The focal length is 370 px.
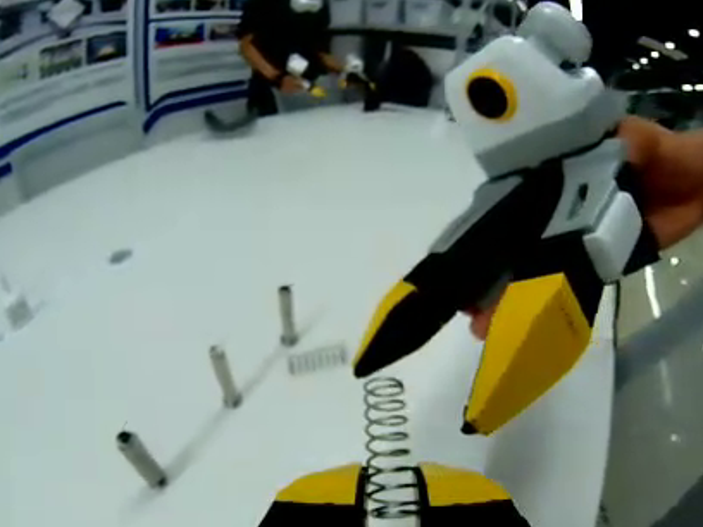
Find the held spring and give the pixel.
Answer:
(388, 433)

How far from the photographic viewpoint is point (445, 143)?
1018mm

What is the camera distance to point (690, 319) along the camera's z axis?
0.236m

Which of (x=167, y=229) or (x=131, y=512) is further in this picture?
(x=167, y=229)

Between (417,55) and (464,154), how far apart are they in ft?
5.590

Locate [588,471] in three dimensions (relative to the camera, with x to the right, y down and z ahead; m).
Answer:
(0.177, 0.155, 0.200)

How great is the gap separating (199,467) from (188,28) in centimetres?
244.5

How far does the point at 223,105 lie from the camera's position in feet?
7.551

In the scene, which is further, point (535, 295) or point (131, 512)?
point (131, 512)

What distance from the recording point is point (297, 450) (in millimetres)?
227

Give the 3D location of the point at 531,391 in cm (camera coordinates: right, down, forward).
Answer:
(5.5, 3.9, 9.7)

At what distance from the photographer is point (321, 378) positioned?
285 mm

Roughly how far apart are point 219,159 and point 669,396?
36.07 inches

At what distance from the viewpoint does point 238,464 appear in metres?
0.214

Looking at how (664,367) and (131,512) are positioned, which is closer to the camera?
(131,512)

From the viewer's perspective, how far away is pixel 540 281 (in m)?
0.104

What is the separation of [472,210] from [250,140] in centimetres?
90.8

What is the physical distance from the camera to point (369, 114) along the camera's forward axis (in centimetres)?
140.5
